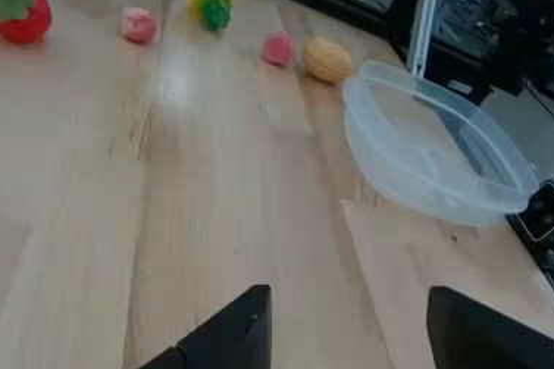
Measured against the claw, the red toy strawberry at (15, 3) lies left.
